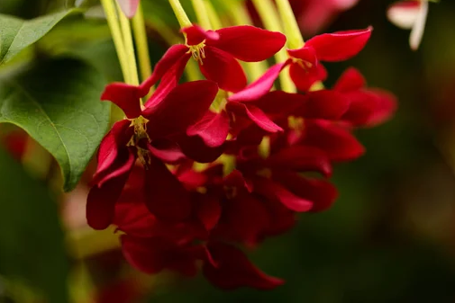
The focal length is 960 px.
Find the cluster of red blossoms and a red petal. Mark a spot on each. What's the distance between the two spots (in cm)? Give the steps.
Cluster of red blossoms: pixel (227, 152), depth ≈ 24.6 cm
Red petal: pixel (235, 270), depth ≈ 26.6 cm
Offset in the image plane ≈ 3.3 cm
Depth offset = 26.6 − 24.6 = 2.0 cm
Straight-line distance = √(offset in the image plane² + depth offset²) = √(3.3² + 2.0²) = 3.9 cm
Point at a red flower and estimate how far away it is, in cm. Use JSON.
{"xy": [228, 50], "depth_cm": 23.8}
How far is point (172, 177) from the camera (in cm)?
24.2
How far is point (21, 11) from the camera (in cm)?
38.7
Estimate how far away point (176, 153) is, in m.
0.23
